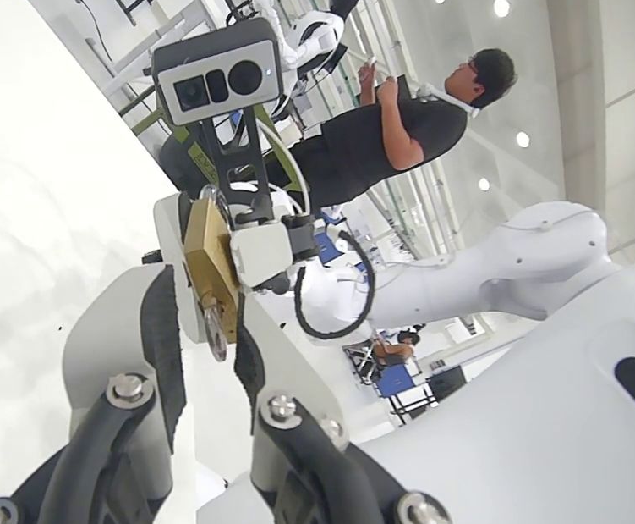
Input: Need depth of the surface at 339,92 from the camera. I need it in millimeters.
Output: It's 5461 millimeters away.
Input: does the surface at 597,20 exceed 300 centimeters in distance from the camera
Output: yes
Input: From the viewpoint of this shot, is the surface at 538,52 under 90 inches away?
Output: no
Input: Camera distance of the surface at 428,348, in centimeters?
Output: I'd say 591.7 centimeters.
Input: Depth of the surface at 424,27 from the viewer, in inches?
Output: The camera is 212.7 inches from the surface at 424,27.
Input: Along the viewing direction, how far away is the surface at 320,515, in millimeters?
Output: Roughly 68 millimeters from the viewpoint.
